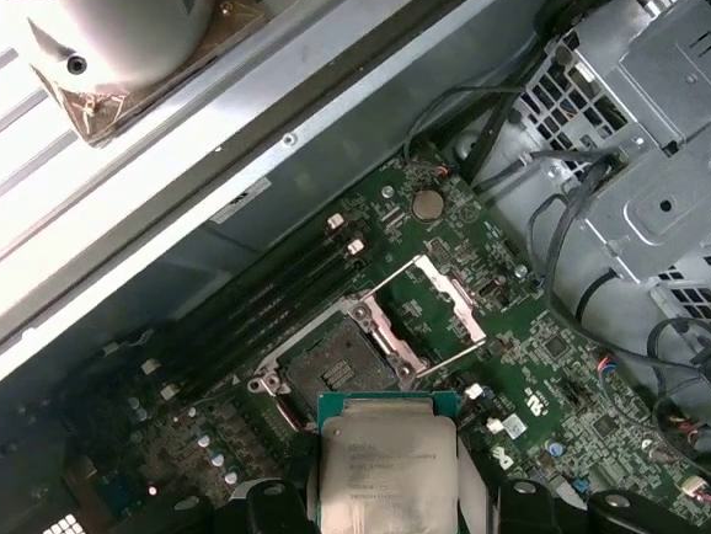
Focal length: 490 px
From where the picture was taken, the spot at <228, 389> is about 31 cm away.
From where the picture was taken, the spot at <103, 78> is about 33 cm away.
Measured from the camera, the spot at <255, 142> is 17 cm away.
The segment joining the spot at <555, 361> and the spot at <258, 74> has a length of 29 cm.
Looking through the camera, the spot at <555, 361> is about 31 cm away.
